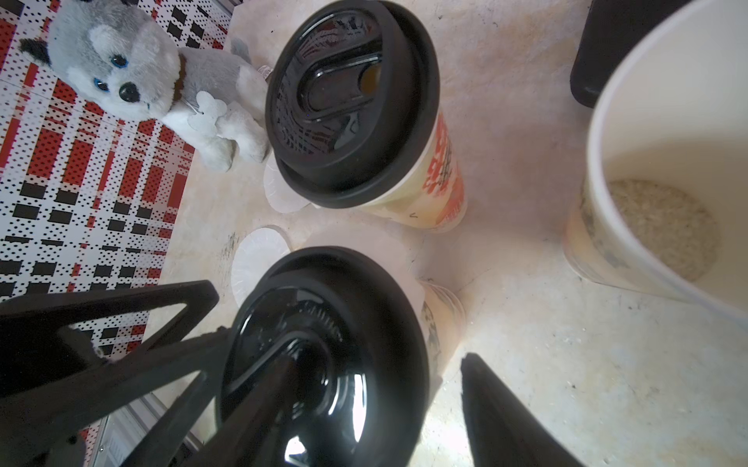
**Is the claim 'the black lid near x=351, y=104 is nearer the camera than the plush dog near x=107, y=49' true?**
Yes

**If the photo were cut along a vertical line running between the black lid near x=351, y=104 and the plush dog near x=107, y=49, which piece would hold the plush dog near x=107, y=49, the right or left one?**
Left

**If objects are stored in an array ordered by image column, with index 0 at the left, which gets the last index: the uncovered cup near x=666, y=81 or the plush dog near x=107, y=49?**
The uncovered cup

**In standard image coordinates, is the x value of the uncovered cup near x=666, y=81 greater than half the image width?**
Yes

